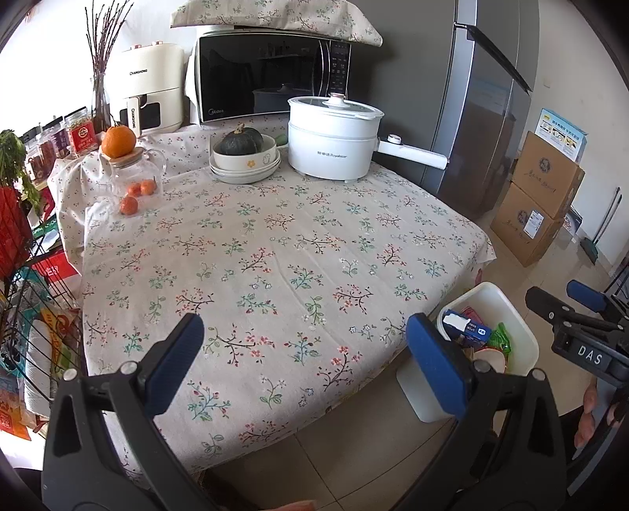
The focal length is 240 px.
Input: depth of the microwave @ column 271, row 71
(A) 112.0 cm (B) 237.7 cm (C) 52.7 cm (D) 504.8 cm
Output: C
Input: Depth check: which is nearer the camera, the squash @ column 246, row 151 or the floral cloth @ column 275, row 256?
(A) the floral cloth (B) the squash
Output: A
Input: Could you work out the distance between the white electric pot @ column 334, row 138 and the squash @ column 246, row 151?
(A) 9.5 cm (B) 39.7 cm (C) 19.4 cm
Output: C
Input: Estimate how far from the lens the white electric pot @ column 334, row 138 is.
(A) 98.4 cm (B) 23.1 cm (C) 47.6 cm (D) 203.3 cm
Output: C
